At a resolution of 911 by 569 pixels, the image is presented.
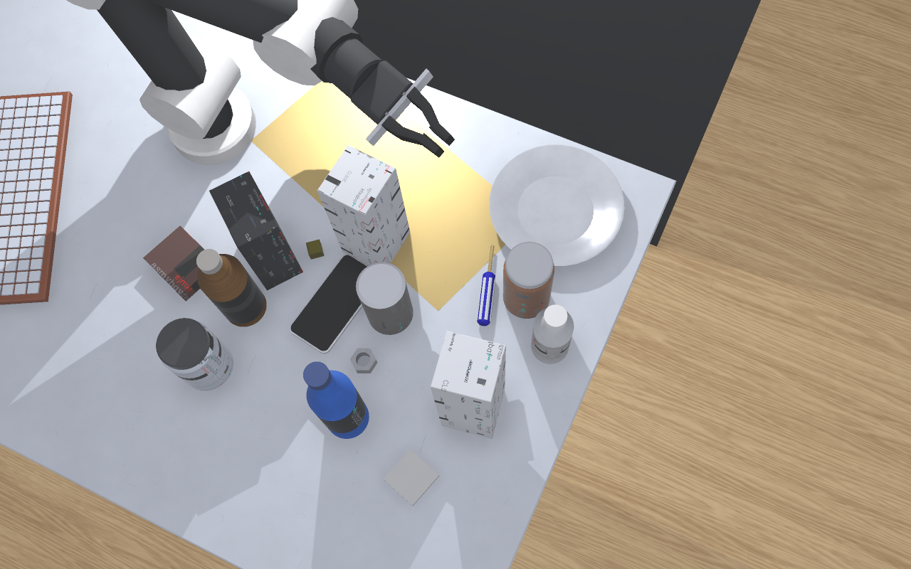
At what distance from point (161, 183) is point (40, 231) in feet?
0.622

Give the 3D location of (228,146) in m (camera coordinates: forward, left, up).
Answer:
(1.360, 0.348, 0.211)

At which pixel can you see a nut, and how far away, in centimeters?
(361, 353), 125.6 centimeters

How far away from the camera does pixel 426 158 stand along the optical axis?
54.17 inches

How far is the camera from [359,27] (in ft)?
6.312

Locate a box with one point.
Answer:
(469, 383)

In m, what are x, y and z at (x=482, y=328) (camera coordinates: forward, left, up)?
(1.274, -0.039, -0.063)

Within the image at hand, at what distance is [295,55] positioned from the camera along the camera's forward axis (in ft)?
3.825

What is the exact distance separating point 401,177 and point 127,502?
608 mm

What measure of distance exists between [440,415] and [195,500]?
35.6cm

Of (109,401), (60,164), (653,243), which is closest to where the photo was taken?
(109,401)

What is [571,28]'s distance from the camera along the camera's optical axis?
1.603 meters

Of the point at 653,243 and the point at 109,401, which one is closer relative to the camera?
the point at 109,401

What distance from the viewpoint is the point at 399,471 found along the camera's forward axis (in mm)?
1202

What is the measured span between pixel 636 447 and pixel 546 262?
1018 mm

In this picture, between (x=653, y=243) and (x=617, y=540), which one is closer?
(x=617, y=540)

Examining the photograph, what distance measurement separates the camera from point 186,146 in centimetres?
136.3

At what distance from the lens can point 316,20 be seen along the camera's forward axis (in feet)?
3.803

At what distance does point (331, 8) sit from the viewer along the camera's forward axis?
1.172 m
